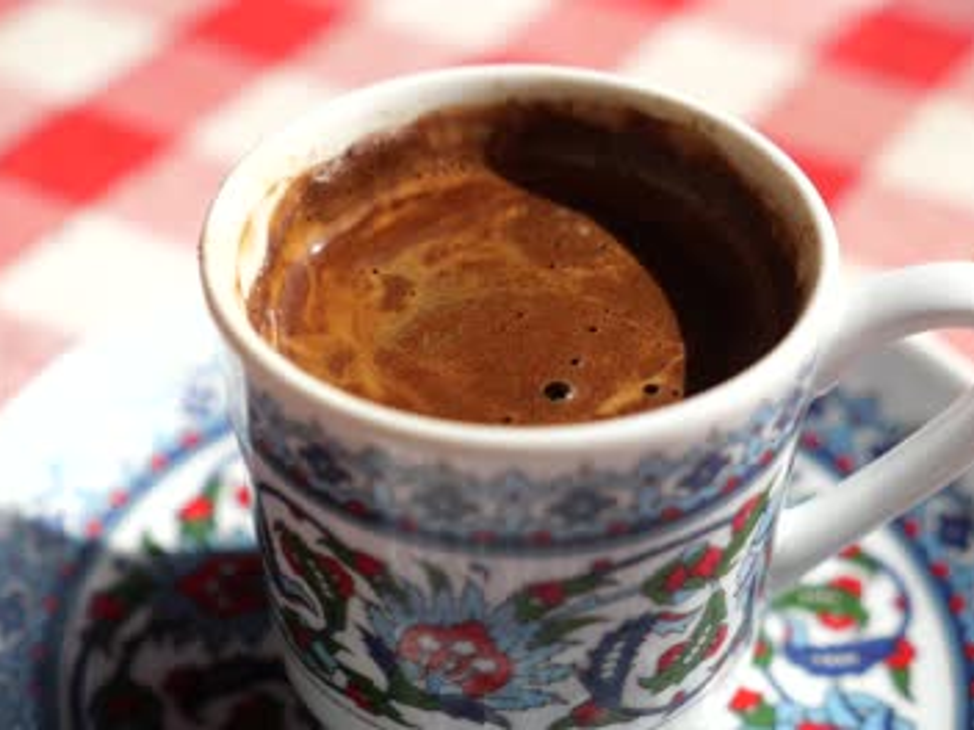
deeper object, the cup rim vs the cup handle	the cup handle
the cup rim longest dimension	5.9 cm
